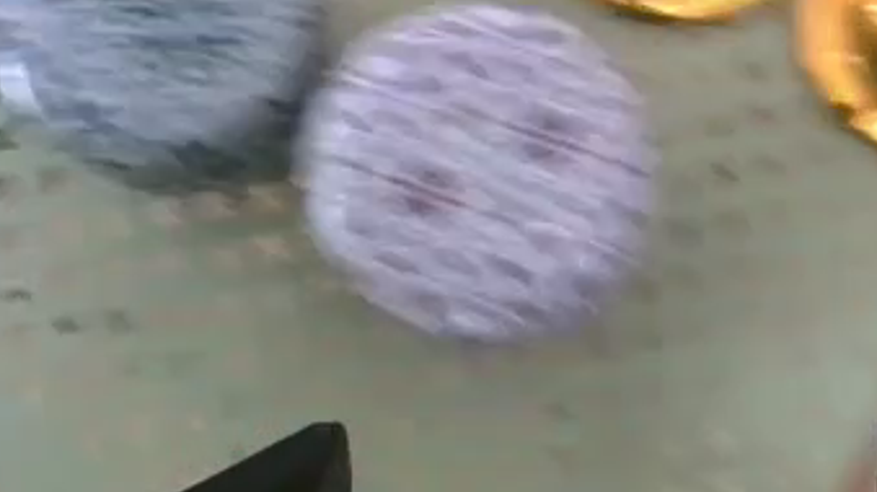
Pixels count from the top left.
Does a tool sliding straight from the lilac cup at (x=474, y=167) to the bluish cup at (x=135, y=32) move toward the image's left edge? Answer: Yes
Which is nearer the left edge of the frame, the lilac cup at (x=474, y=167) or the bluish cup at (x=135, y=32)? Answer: The bluish cup
